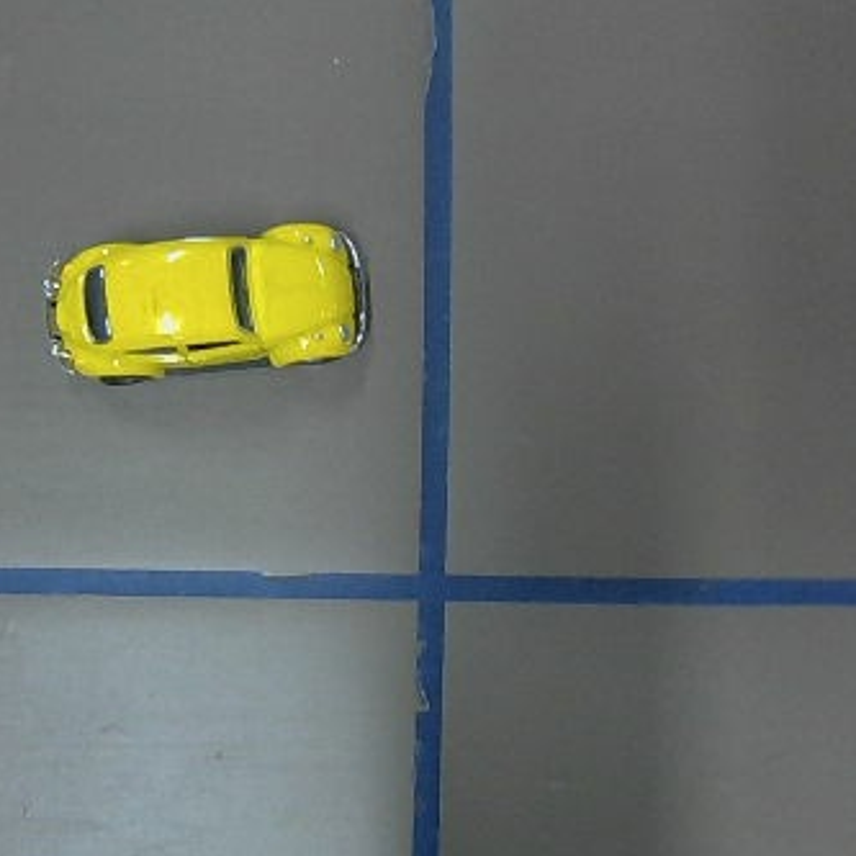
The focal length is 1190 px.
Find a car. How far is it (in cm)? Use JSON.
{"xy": [206, 304], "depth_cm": 40.6}
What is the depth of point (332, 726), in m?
0.443
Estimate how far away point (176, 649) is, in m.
0.441
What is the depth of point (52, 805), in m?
0.444
